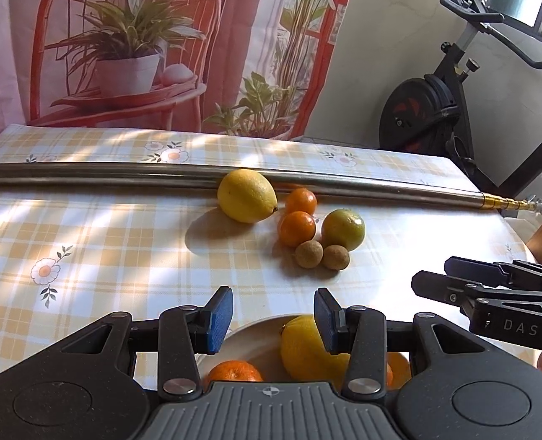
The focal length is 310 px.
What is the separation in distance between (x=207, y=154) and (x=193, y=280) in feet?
0.704

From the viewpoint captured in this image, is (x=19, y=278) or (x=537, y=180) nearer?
(x=19, y=278)

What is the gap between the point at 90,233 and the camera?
11.09 inches

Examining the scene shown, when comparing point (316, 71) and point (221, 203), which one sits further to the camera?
point (316, 71)

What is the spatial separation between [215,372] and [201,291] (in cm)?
9.1

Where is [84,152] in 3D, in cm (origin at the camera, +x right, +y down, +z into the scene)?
(-26.0, -9.4, 37.5)

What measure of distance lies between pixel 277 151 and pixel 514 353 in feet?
1.472

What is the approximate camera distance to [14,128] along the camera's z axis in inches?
15.44

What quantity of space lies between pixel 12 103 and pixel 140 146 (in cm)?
30.4

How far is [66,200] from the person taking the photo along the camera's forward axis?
30.4 cm

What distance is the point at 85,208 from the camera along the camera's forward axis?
0.993 ft

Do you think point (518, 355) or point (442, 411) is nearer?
point (442, 411)

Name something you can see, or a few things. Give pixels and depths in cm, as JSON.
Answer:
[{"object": "white bowl", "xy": [250, 334], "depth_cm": 22.3}, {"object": "orange", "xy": [233, 370], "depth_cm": 18.8}, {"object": "large lemon", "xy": [307, 350], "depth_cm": 20.0}, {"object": "exercise bike", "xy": [460, 105], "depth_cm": 99.5}]

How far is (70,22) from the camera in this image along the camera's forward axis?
1.257 ft

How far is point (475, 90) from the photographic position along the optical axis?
3.693ft

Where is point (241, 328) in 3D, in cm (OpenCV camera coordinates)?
(-2.1, 7.9, 21.8)

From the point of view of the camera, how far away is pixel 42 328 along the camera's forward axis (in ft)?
0.648

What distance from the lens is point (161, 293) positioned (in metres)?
0.257
